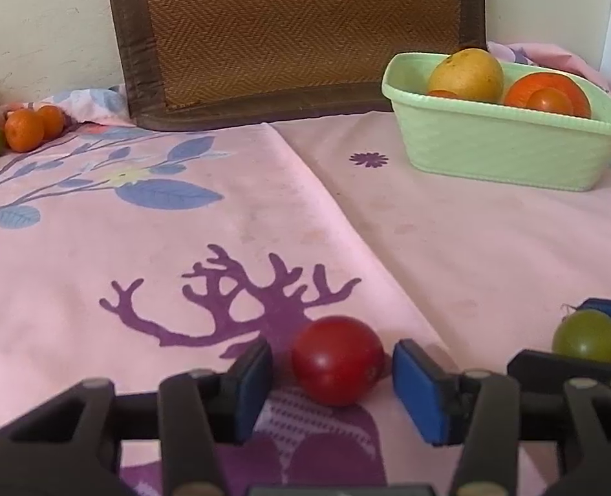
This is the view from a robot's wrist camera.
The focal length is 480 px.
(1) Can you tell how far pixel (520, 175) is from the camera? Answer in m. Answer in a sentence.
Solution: The distance between the lens and pixel (520, 175) is 0.280 meters.
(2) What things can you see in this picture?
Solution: Gripper fingers, red and green tomatoes, a green basket with fruit, small orange fruits, a patterned pink cloth and a brown woven panel
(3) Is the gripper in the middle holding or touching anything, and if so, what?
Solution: A round red tomato between its blue-tipped fingers
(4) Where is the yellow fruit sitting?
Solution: The yellow fruit is in the light green basket.
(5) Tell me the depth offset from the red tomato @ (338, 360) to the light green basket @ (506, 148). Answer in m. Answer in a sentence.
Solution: Subtracting the depth of the red tomato @ (338, 360) from that of the light green basket @ (506, 148) gives 0.125 meters.
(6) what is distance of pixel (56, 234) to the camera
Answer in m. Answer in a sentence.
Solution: The distance between the lens and pixel (56, 234) is 0.241 meters.
